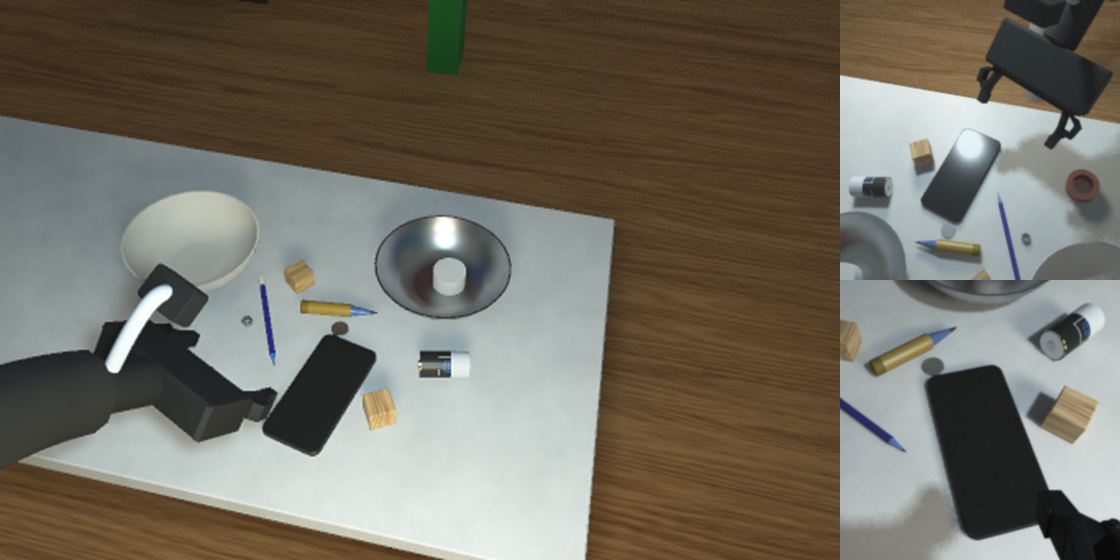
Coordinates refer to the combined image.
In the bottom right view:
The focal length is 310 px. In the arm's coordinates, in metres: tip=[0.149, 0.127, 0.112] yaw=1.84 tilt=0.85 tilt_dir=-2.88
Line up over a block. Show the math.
Block: pixel (1070, 415)
Spot straight below the gripper: (932, 535)
Offset right in the picture ≈ 0.115 m
Offset up in the picture ≈ 0.090 m
Picture right, in the arm's axes = (cos(yaw), sin(yaw)) = (cos(1.84), sin(1.84)) = (-0.266, 0.964)
Picture up, in the arm's axes = (-sin(yaw), cos(yaw)) = (-0.964, -0.266)
Move = offset right × picture right + offset up × picture up = 0.115 × (-0.266, 0.964) + 0.090 × (-0.964, -0.266) = (-0.117, 0.087) m
Target = tip + move = (0.149, 0.127) + (-0.117, 0.087) = (0.032, 0.214) m
Distance to move = √((-0.117)² + 0.087²) = 0.146 m
Lined up already (within 0.02 m)? 0.146 ≥ 0.02, so no
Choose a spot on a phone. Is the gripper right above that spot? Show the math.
Phone: pixel (986, 451)
Spot straight below the gripper: (932, 535)
Offset right in the picture ≈ 0.047 m
Offset up in the picture ≈ 0.068 m
Picture right, in the arm's axes = (cos(yaw), sin(yaw)) = (cos(1.84), sin(1.84)) = (-0.266, 0.964)
Picture up, in the arm's axes = (-sin(yaw), cos(yaw)) = (-0.964, -0.266)
Move = offset right × picture right + offset up × picture up = 0.047 × (-0.266, 0.964) + 0.068 × (-0.964, -0.266) = (-0.078, 0.027) m
Target = tip + move = (0.149, 0.127) + (-0.078, 0.027) = (0.071, 0.154) m
Distance to move = √((-0.078)² + 0.027²) = 0.083 m
Lined up (within 0.02 m)? 0.083 ≥ 0.02, so no
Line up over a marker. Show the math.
Marker: pixel (907, 351)
Spot straight below the gripper: (932, 535)
Offset right in the picture ≈ -0.025 m
Offset up in the picture ≈ 0.172 m
Picture right, in the arm's axes = (cos(yaw), sin(yaw)) = (cos(1.84), sin(1.84)) = (-0.266, 0.964)
Picture up, in the arm's axes = (-sin(yaw), cos(yaw)) = (-0.964, -0.266)
Move = offset right × picture right + offset up × picture up = -0.025 × (-0.266, 0.964) + 0.172 × (-0.964, -0.266) = (-0.159, -0.070) m
Target = tip + move = (0.149, 0.127) + (-0.159, -0.070) = (-0.010, 0.057) m
Distance to move = √((-0.159)² + (-0.070)²) = 0.174 m
Lined up already (within 0.02 m)? 0.174 ≥ 0.02, so no
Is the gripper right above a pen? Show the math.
Pen: pixel (847, 408)
Spot straight below the gripper: (932, 535)
Offset right in the picture ≈ -0.079 m
Offset up in the picture ≈ 0.112 m
Picture right, in the arm's axes = (cos(yaw), sin(yaw)) = (cos(1.84), sin(1.84)) = (-0.266, 0.964)
Picture up, in the arm's axes = (-sin(yaw), cos(yaw)) = (-0.964, -0.266)
Move = offset right × picture right + offset up × picture up = -0.079 × (-0.266, 0.964) + 0.112 × (-0.964, -0.266) = (-0.087, -0.106) m
Target = tip + move = (0.149, 0.127) + (-0.087, -0.106) = (0.062, 0.021) m
Distance to move = √((-0.087)² + (-0.106)²) = 0.137 m
Lined up (within 0.02 m)? 0.137 ≥ 0.02, so no
